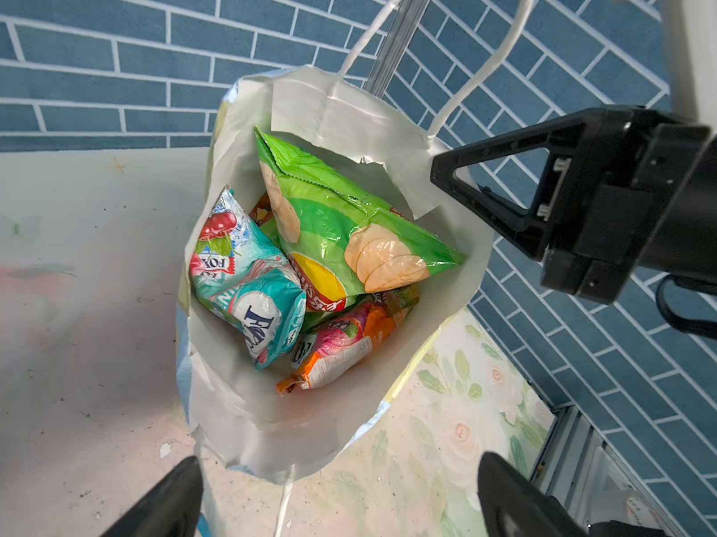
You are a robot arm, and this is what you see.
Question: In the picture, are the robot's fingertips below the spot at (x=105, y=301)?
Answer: Yes.

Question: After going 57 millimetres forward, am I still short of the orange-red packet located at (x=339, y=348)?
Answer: Yes.

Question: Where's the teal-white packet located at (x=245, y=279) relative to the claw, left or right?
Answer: Left.

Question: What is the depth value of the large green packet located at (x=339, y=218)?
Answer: 200 millimetres.

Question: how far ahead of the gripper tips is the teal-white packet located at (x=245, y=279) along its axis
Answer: 126 millimetres.

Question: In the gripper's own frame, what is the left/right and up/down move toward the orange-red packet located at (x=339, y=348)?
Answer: 3 millimetres right, 38 millimetres down.

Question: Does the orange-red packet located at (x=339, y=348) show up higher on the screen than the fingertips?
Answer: Yes.

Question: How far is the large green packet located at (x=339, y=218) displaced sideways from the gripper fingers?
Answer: 3 millimetres right.

